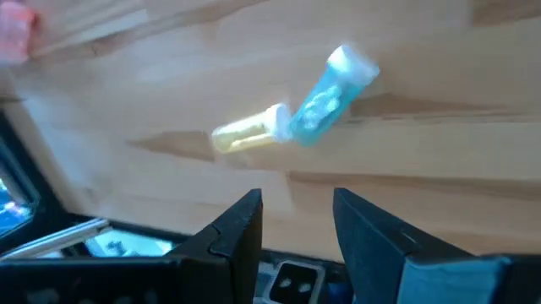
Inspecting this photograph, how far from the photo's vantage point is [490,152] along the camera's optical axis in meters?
0.158

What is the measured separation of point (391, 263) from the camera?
0.213ft

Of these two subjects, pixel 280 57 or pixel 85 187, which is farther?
pixel 85 187

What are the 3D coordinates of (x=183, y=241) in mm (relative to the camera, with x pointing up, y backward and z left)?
(-109, -339, 116)

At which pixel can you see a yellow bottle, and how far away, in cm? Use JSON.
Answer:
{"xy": [248, 129], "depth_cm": 21.7}

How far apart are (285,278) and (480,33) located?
228 millimetres

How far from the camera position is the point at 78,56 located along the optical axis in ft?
0.875

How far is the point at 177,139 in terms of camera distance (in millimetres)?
262

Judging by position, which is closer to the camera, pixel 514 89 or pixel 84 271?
pixel 84 271

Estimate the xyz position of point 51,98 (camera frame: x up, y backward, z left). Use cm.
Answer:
(6.5, -32.1, 26.7)

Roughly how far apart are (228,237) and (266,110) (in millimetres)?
150

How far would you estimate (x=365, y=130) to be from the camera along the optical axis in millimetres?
183

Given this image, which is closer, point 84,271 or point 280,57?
point 84,271

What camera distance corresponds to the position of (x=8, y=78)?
34.0 centimetres

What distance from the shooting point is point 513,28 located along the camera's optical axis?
13.0 centimetres

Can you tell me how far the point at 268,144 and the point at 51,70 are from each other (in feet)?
0.869

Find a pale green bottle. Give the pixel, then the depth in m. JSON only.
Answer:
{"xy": [330, 93], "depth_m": 0.168}

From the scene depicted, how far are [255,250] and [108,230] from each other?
41.8cm

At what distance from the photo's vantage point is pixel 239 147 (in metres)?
0.231
